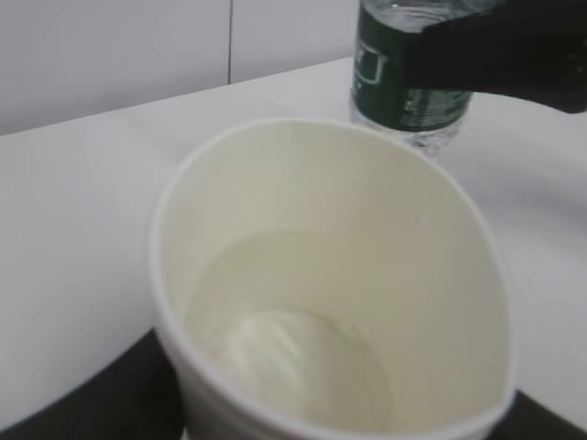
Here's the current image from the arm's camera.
Input: Which has more distance from the camera: the spot at (125, 38) or the spot at (25, 195)?
Output: The spot at (125, 38).
Input: Distance, the spot at (125, 38) to the spot at (16, 93)?
Output: Roughly 9.0 cm.
Input: does the spot at (239, 99) sit further than 91 cm away from the lens
Answer yes or no.
Output: No.
Input: Camera-wise, the spot at (233, 16) or the spot at (568, 121), which is closer?
Output: The spot at (233, 16).
Input: At what distance from the camera does the spot at (196, 121) appear?
Output: Roughly 37.2 cm.
Input: How far from the camera would you say the spot at (16, 93) is?
Output: Roughly 32.0 cm.
Input: How far is the spot at (196, 121) from the spot at (233, 16)?
Output: Roughly 12.0 cm.
Input: Between the spot at (568, 121) and the spot at (239, 99), how far is it?
Output: Roughly 36.3 cm.
